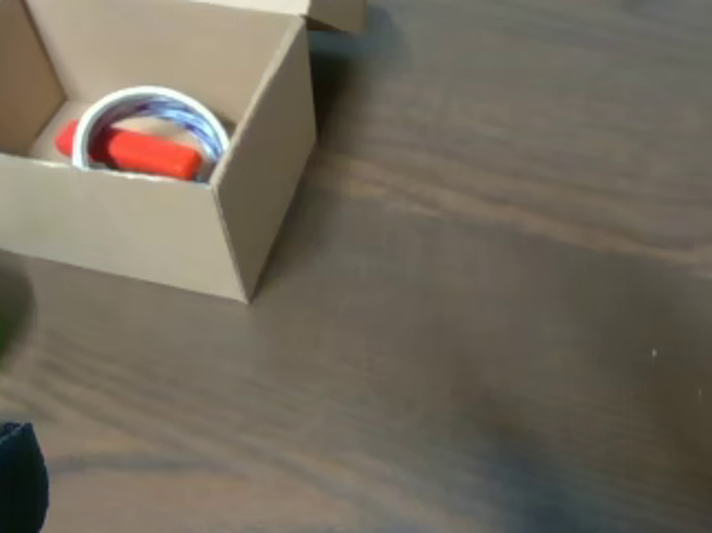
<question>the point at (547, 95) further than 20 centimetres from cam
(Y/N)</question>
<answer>Y</answer>
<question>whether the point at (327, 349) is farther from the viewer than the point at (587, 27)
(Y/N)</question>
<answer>N</answer>
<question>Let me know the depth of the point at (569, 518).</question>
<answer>33.2 centimetres</answer>
